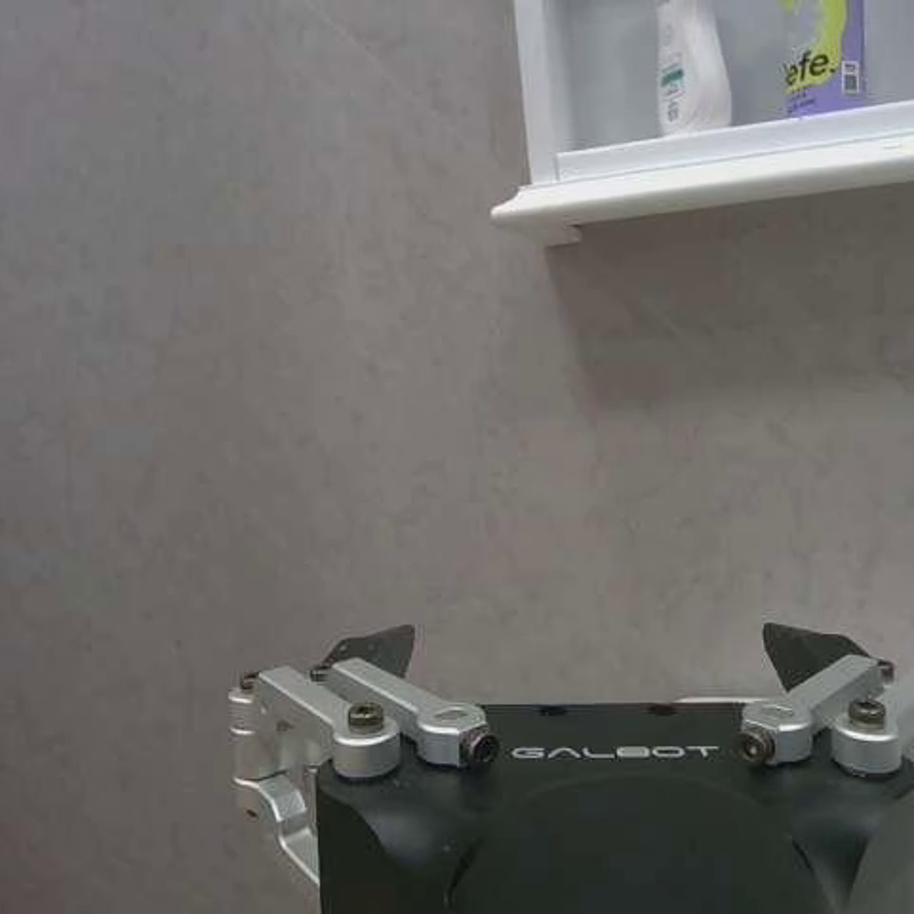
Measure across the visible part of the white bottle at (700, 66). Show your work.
True size ≈ 3.9 cm
Opposite edges: (660, 67), (725, 66)
Apparent size = √((725 − 660)² + (67 − 66)²) = 65 px
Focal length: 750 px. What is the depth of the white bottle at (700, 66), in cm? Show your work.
Depth = focal length × true size ÷ apparent size = 750 × 3.9 ÷ 65 = 45.0 cm
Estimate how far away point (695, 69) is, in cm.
45.3
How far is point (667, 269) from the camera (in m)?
0.56
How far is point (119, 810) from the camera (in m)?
0.78
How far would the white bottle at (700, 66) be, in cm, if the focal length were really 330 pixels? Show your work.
Depth = focal length × true size ÷ apparent size = 330 × 3.9 ÷ 65 = 19.8 cm
